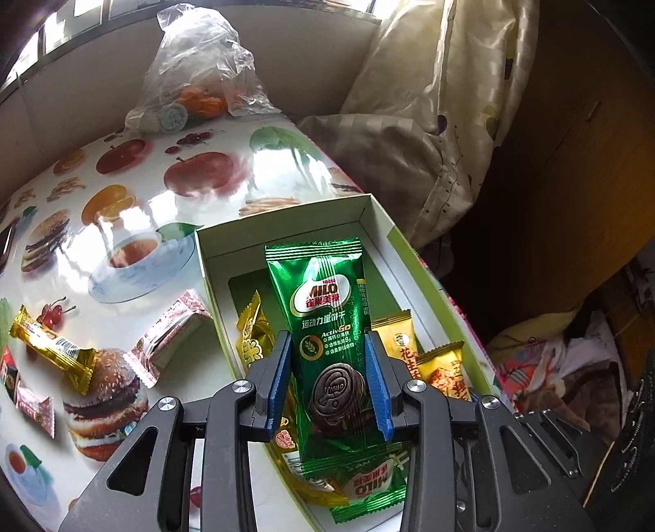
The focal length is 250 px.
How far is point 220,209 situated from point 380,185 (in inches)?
14.44

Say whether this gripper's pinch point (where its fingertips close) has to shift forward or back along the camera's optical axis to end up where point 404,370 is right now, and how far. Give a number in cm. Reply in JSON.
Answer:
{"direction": "back", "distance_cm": 4.1}

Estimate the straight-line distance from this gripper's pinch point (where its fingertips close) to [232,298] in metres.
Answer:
0.080

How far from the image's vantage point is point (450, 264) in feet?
2.343

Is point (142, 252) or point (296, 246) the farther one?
point (142, 252)

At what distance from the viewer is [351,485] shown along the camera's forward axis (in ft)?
0.362

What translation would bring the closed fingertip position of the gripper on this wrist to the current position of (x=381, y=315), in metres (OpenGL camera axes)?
(0.044, 0.004, -0.060)

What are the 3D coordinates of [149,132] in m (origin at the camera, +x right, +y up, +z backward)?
(-0.261, 0.210, -0.259)

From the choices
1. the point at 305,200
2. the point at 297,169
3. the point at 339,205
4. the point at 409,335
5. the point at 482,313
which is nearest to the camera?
the point at 409,335

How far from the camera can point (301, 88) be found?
0.442 m

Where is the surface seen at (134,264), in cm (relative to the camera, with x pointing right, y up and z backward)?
(-16.2, 0.9, -16.8)

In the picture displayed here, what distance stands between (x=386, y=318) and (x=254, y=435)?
0.131 metres

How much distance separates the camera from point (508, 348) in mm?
641

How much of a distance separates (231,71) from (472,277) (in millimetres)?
900

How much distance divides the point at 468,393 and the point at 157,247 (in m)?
0.265

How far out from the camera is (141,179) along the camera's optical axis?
0.217 metres

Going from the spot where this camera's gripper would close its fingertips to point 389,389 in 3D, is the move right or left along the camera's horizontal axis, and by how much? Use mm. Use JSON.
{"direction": "right", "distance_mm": 22}

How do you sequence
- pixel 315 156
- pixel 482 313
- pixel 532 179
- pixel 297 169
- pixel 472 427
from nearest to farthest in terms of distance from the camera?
pixel 472 427 < pixel 297 169 < pixel 315 156 < pixel 532 179 < pixel 482 313

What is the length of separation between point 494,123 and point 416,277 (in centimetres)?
44.9

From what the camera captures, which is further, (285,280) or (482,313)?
(482,313)

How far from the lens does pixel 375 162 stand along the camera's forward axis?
1.540 ft

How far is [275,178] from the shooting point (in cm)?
25.2

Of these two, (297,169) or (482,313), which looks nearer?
(297,169)

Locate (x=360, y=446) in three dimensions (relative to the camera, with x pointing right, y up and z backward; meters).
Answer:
(0.017, -0.085, -0.104)

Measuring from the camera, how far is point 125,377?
12.4 centimetres

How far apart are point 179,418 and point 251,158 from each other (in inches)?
10.82

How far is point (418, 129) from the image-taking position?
43.9 cm
